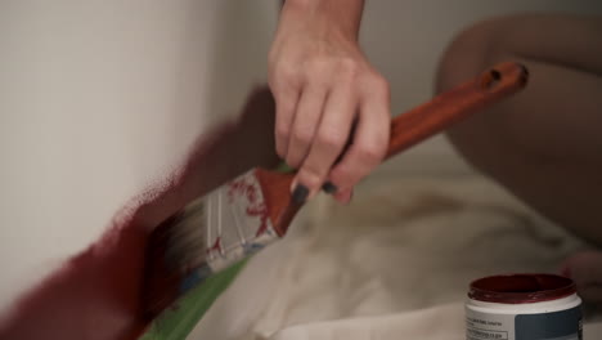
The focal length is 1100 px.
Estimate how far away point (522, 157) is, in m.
0.90
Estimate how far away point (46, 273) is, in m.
0.58
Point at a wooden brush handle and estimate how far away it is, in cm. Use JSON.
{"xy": [410, 130], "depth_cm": 67.2}
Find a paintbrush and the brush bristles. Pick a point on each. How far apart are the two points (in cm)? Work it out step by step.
Paintbrush: at (273, 201), depth ≈ 67.9 cm
Brush bristles: at (187, 237), depth ≈ 69.4 cm
Offset across the image ≈ 5.9 cm
Depth offset = 69.4 − 67.9 = 1.5 cm
Distance = √(offset across the image² + depth offset²) = √(5.9² + 1.5²) = 6.1 cm
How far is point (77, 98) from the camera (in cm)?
58.8
